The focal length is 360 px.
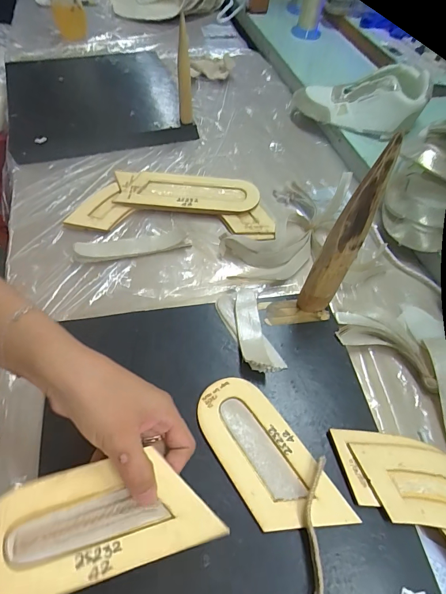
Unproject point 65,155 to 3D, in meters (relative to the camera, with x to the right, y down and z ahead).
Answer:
(-0.251, -0.226, 0.568)

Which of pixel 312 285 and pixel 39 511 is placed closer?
pixel 39 511

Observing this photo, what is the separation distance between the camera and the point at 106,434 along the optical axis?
23.3 cm

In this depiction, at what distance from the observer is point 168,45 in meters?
0.84

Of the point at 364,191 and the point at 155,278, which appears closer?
the point at 364,191

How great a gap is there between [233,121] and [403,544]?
0.64m

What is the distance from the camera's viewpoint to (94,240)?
471mm

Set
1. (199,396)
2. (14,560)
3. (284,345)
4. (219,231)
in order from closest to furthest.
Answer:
1. (14,560)
2. (199,396)
3. (284,345)
4. (219,231)

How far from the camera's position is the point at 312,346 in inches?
15.02

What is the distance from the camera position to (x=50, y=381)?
24.3cm

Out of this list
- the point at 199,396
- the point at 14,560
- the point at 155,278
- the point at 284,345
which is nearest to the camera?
the point at 14,560

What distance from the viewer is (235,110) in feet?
2.20

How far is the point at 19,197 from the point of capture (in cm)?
52.8

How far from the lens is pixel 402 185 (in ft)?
1.69

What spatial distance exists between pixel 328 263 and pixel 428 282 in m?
0.21

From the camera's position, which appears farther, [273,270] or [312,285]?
[273,270]

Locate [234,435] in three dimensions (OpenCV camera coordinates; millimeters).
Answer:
(11, 126, 324)

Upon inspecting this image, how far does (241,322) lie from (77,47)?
0.72 metres

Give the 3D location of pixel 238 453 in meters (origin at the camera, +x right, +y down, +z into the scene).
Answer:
(0.014, 0.139, 0.315)

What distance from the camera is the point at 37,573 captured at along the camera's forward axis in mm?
229

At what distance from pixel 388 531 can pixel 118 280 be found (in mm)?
370

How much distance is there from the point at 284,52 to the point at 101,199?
0.69m

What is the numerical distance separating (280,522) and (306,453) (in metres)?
0.06
